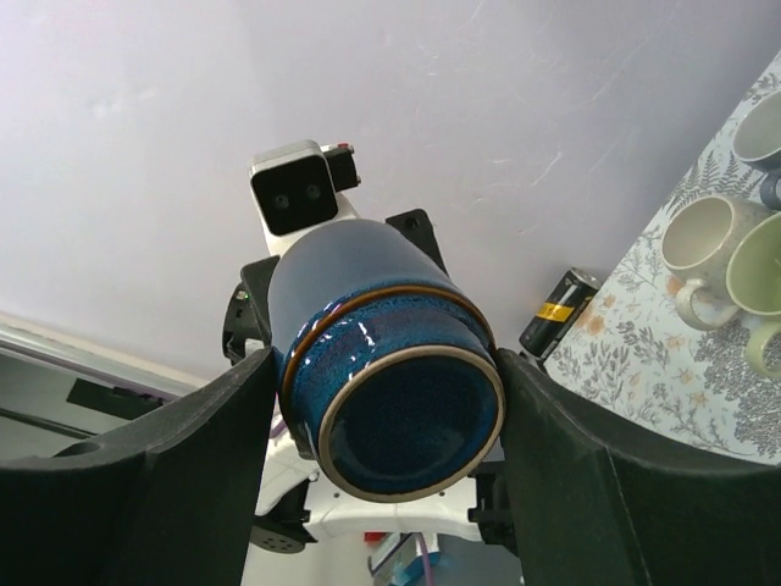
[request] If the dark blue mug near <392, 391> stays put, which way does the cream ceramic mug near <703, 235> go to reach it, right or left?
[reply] left
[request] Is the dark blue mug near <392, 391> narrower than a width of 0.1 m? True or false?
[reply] true
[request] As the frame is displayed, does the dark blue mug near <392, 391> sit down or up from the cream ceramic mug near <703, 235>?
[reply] down
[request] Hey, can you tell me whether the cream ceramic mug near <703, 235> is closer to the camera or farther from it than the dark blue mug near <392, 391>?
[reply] farther
